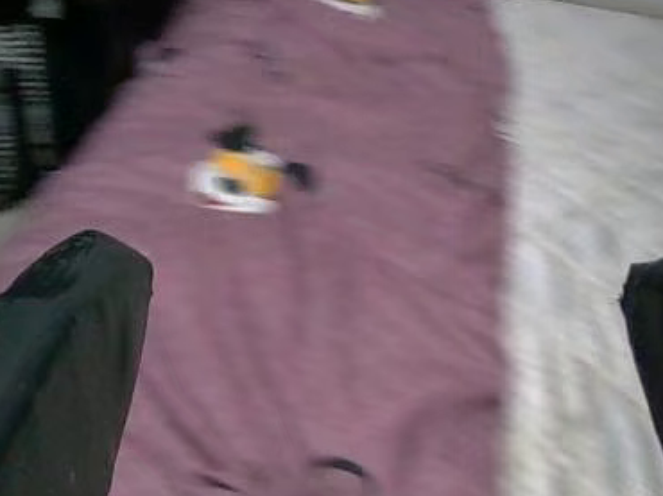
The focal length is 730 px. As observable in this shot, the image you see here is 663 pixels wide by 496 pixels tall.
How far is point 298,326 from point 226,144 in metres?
0.270

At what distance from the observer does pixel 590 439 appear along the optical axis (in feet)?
1.720

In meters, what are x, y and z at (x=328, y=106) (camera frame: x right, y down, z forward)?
(-0.002, -0.157, 0.810)

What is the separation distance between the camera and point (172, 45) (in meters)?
0.910

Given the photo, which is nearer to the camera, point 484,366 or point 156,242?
point 484,366

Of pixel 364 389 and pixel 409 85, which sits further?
pixel 409 85

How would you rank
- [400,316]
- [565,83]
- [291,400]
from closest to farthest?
[291,400], [400,316], [565,83]

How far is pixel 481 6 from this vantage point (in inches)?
42.34

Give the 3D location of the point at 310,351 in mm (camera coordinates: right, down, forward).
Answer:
(-14, 74, 519)

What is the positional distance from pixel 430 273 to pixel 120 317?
0.522m

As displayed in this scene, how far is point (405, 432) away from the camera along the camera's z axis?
0.470 m

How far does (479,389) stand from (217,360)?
181 mm

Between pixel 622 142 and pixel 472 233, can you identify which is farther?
pixel 622 142

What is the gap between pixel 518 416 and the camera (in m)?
0.533

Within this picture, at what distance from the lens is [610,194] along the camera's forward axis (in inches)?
30.82

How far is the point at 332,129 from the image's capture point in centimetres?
77.1

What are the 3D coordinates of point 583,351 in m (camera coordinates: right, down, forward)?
(0.205, 0.084, 0.592)

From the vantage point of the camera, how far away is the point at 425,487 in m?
0.435

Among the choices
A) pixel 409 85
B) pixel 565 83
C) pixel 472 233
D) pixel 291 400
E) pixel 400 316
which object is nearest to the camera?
pixel 291 400

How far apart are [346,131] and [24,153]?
2.199 feet

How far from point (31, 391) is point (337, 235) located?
0.562 m

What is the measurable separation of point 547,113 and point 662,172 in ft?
0.513

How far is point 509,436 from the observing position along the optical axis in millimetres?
517
